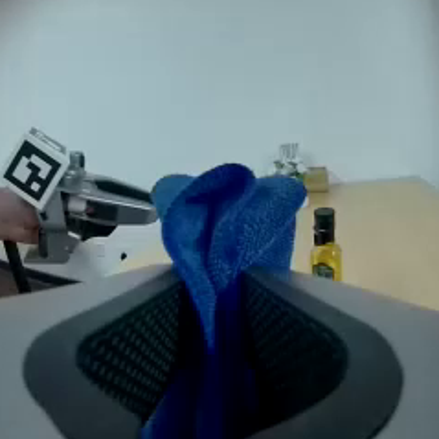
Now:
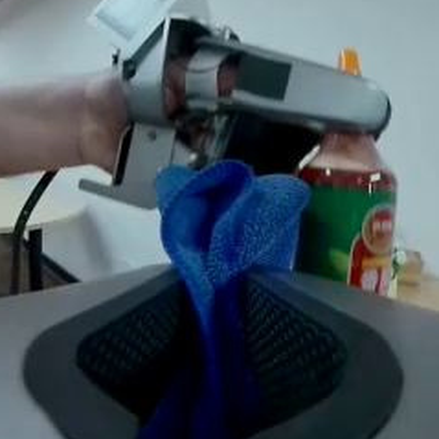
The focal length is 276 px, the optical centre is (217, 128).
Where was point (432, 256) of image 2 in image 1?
[335, 166]
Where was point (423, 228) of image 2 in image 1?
[323, 147]
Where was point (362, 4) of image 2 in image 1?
out of view
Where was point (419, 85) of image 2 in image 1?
[295, 38]
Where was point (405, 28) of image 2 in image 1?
out of view
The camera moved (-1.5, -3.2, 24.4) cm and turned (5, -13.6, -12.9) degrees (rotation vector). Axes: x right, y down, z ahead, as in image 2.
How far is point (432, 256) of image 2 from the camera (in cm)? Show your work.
Match in image 1: (335, 166)
Lens distortion: too large to triangulate
Depth by eye ≈ 75.4 cm
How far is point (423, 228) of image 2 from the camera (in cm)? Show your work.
Match in image 1: (323, 147)
Lens distortion: too large to triangulate
Depth by eye ≈ 78.0 cm
